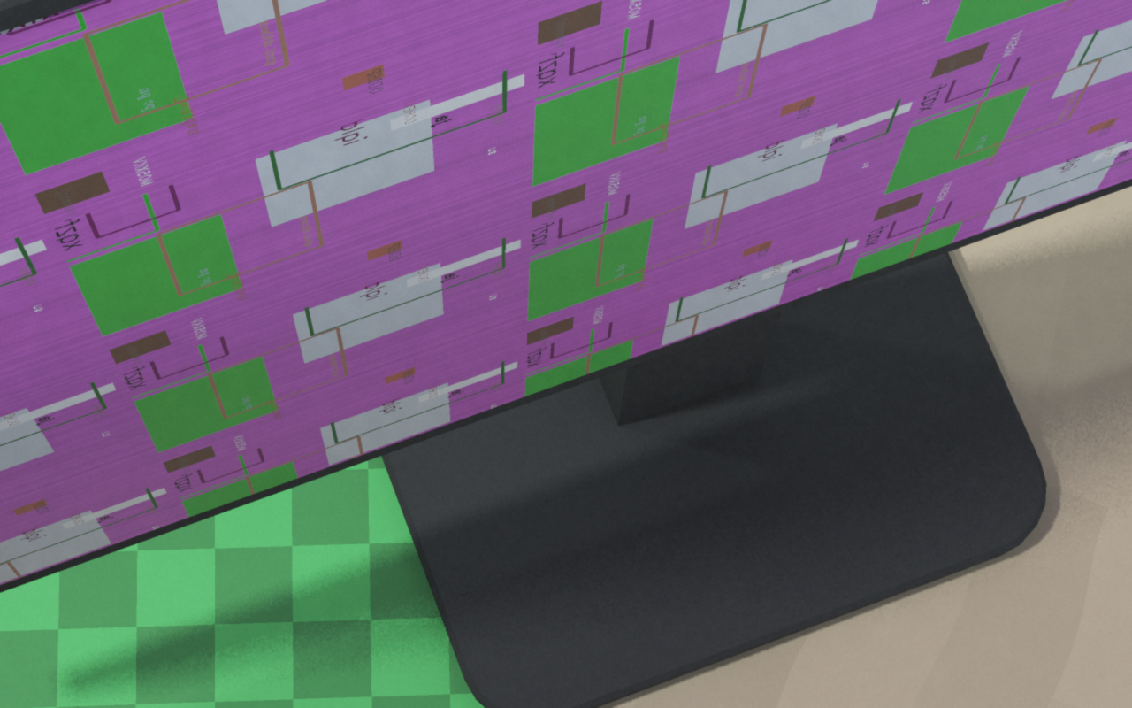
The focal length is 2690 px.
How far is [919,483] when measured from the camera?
95.7cm

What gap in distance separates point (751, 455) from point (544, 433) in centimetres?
7.4

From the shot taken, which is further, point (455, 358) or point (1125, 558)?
point (1125, 558)

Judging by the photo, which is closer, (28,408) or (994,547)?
(28,408)

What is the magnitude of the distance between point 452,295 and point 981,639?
0.321 meters

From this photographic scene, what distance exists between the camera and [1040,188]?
83.2cm

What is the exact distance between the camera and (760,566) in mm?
947

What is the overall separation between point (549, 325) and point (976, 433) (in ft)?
0.807

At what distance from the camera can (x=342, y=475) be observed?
37.91 inches

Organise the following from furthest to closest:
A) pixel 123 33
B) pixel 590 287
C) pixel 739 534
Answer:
pixel 739 534
pixel 590 287
pixel 123 33

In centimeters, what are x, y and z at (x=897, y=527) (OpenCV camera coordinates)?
(11.7, 6.1, 95.2)

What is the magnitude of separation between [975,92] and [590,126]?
0.443ft

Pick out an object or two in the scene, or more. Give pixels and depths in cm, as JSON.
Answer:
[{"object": "monitor", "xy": [524, 252], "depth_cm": 70.2}]

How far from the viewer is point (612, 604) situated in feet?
3.089

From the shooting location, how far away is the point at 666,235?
2.408 ft

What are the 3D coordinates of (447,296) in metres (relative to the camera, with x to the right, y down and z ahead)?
(-0.032, -0.015, 0.713)

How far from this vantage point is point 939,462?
95.9 centimetres

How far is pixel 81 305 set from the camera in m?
0.618
